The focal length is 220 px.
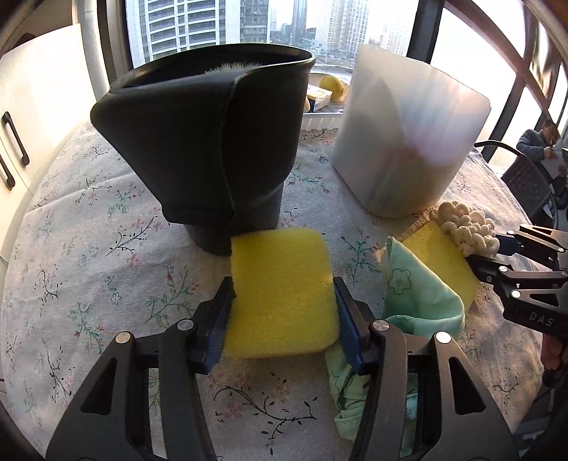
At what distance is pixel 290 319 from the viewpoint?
3.73 inches

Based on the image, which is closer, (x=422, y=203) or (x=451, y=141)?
(x=451, y=141)

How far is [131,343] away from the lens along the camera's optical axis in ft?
0.201

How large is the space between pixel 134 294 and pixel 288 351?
0.106 m

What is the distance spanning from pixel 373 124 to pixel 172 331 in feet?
0.532

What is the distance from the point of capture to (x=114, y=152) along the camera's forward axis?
0.208 meters

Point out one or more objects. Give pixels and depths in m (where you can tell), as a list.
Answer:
- yellow sponge [280,288]: 0.102 m
- white tray [327,110]
- black bin [209,149]: 0.058 m

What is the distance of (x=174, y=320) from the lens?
11.2cm

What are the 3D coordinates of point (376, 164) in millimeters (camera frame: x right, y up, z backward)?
(66, 47, -141)

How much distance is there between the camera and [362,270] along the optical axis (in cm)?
14.0

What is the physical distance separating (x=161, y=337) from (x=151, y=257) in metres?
0.085

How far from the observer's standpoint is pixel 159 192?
0.253 feet

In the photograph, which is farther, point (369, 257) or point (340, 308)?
point (369, 257)

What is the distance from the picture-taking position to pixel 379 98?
0.113 meters

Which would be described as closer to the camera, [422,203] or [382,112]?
[382,112]

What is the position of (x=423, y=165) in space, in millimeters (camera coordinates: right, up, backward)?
(93, 43, -120)

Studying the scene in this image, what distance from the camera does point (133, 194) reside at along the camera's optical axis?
0.549 feet

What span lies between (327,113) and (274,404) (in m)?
0.259
